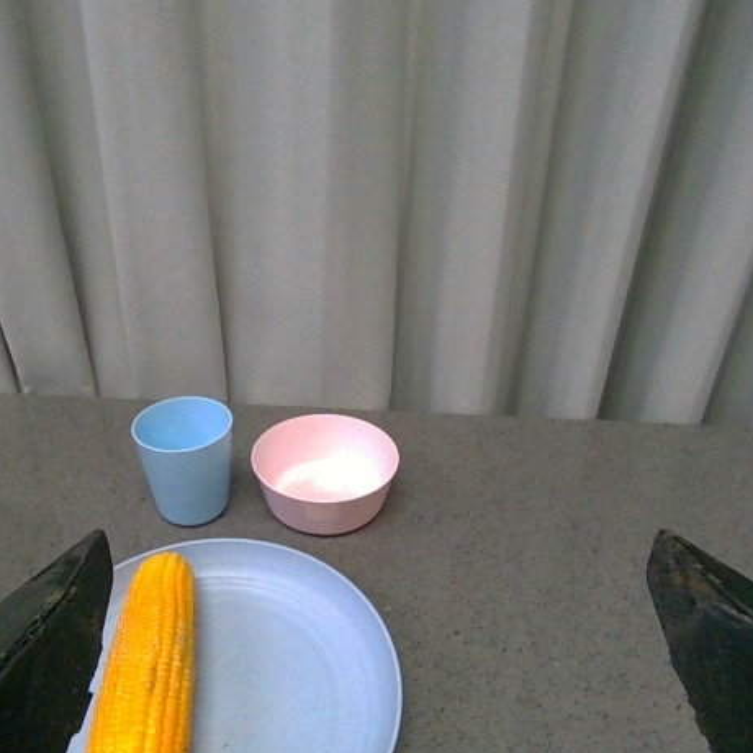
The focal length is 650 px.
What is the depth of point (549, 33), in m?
0.518
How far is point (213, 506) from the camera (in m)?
0.523
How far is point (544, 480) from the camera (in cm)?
57.5
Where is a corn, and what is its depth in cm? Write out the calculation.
Pixel: (143, 712)
Edges: (107, 666), (194, 673)
Size in the image = √((194 - 107)² + (673 - 666)²) = 87 px
Actual size ≈ 4.7 cm
Depth = focal length × actual size / size in the image = 650 × 4.7 / 87 = 35.1 cm
